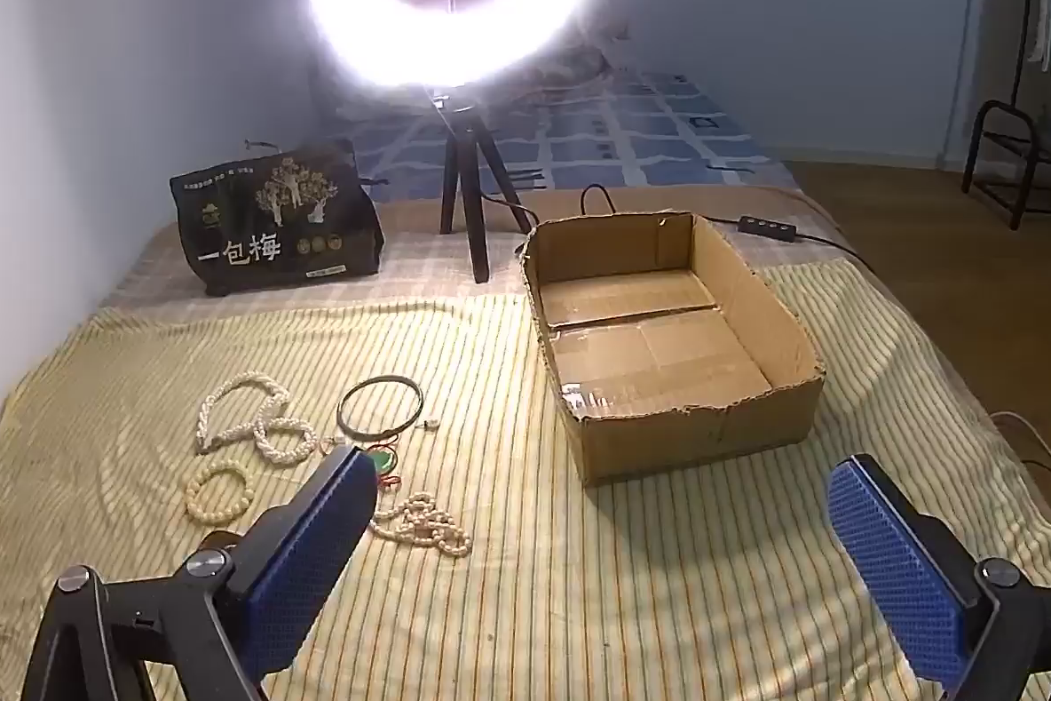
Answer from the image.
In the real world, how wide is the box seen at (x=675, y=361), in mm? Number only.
190

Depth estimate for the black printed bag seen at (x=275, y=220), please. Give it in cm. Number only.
51.9

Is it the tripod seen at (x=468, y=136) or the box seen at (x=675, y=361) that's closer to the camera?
box

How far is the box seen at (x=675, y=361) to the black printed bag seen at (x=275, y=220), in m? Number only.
0.443

